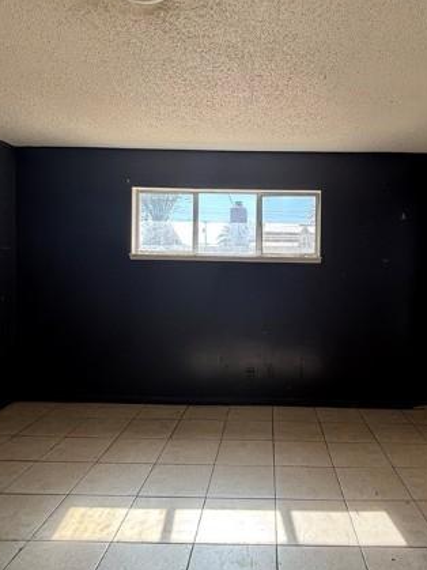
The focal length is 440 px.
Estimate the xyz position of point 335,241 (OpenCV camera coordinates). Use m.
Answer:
(1.19, -0.43, 4.06)

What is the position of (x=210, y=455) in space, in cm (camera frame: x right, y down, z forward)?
(0, 119, 314)

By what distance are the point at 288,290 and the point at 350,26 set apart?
2.62 m

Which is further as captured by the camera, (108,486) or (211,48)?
(108,486)

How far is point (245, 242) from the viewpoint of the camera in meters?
4.21

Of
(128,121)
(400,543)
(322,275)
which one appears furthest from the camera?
(322,275)

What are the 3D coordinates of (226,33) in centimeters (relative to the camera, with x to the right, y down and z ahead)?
(7, -114, 193)

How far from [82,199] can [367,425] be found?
132 inches

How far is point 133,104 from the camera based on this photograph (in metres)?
2.96

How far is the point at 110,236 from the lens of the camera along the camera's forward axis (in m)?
4.32

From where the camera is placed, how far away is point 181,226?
4.28 metres

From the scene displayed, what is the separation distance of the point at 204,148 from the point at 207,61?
72.8 inches

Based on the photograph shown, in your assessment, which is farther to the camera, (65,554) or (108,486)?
(108,486)

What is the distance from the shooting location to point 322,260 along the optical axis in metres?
4.07

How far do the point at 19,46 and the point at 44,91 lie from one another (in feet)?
2.05

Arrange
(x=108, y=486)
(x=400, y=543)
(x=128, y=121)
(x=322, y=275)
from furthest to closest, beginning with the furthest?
(x=322, y=275) → (x=128, y=121) → (x=108, y=486) → (x=400, y=543)

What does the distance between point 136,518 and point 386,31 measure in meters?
2.67

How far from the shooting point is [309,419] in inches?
150

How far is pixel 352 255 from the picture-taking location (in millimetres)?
4042

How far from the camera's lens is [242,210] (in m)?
4.20

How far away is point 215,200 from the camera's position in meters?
4.23

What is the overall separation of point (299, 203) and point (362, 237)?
69cm

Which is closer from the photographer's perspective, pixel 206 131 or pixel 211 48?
pixel 211 48
